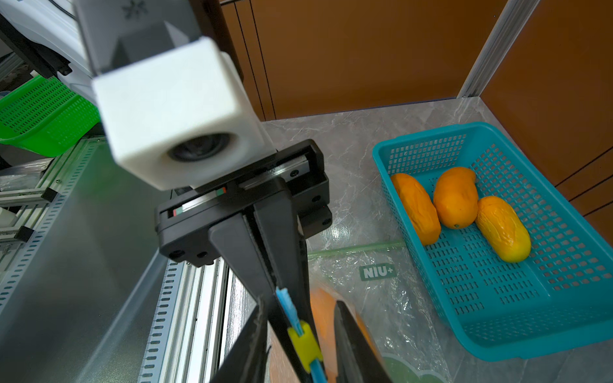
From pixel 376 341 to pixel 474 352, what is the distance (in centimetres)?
14.1

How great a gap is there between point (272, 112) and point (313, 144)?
62.7 cm

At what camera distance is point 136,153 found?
0.175 feet

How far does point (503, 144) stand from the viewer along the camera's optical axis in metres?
0.44

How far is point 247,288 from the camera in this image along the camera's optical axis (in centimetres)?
10.3

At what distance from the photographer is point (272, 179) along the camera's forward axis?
11.7 centimetres

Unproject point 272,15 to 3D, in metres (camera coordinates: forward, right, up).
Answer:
(0.505, -0.081, 0.384)

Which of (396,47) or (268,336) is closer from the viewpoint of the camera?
(268,336)

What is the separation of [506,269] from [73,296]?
858mm

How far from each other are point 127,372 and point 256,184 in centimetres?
47.9

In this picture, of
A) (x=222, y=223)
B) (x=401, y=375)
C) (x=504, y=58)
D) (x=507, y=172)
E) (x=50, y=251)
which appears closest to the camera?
(x=222, y=223)

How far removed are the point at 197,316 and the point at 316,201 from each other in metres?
0.40

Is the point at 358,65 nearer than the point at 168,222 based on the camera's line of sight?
No

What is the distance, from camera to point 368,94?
2.262ft

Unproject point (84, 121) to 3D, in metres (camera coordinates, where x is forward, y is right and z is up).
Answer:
(0.642, -0.675, 0.199)

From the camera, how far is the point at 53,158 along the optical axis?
672mm

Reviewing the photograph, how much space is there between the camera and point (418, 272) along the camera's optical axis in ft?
1.39

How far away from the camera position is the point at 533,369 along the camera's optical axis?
346 millimetres

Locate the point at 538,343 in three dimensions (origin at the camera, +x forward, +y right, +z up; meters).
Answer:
(0.277, 0.280, -0.172)

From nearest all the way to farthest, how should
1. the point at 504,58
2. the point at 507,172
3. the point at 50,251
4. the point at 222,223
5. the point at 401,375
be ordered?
the point at 222,223 → the point at 401,375 → the point at 507,172 → the point at 50,251 → the point at 504,58

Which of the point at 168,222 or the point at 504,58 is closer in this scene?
the point at 168,222

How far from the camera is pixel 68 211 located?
55.8 cm

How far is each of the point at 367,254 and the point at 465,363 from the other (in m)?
0.20
